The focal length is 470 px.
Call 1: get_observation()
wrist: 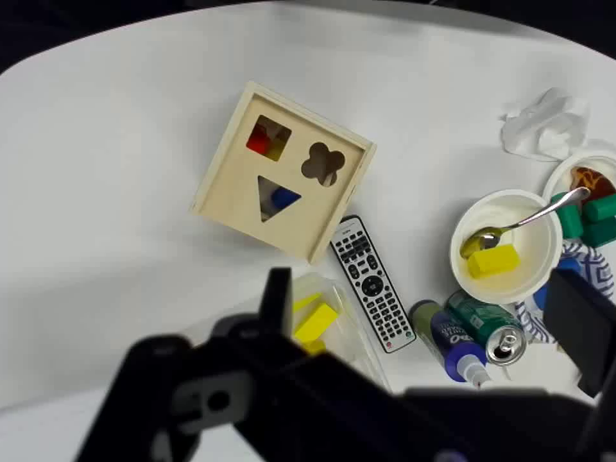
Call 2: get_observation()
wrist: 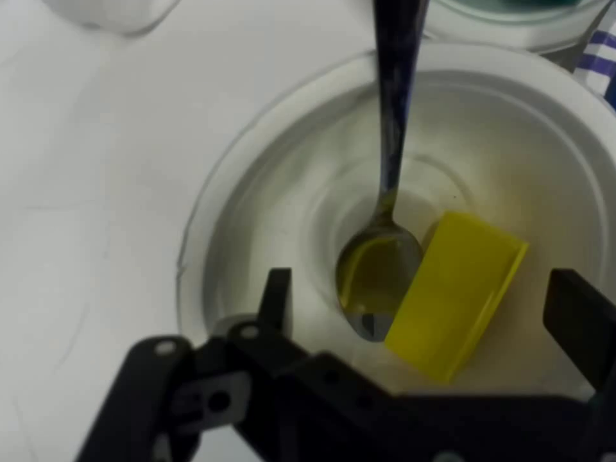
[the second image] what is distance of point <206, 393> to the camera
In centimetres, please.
11.3 centimeters.
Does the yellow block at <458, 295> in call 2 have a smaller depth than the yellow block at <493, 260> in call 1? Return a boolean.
True
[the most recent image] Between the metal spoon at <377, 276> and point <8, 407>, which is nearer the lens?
The metal spoon at <377, 276>.
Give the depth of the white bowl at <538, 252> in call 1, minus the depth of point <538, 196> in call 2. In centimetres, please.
45.5 centimeters.
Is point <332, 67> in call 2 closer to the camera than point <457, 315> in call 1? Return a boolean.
True
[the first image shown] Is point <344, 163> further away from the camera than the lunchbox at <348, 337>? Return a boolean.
False
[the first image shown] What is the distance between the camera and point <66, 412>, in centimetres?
54.6 centimeters.
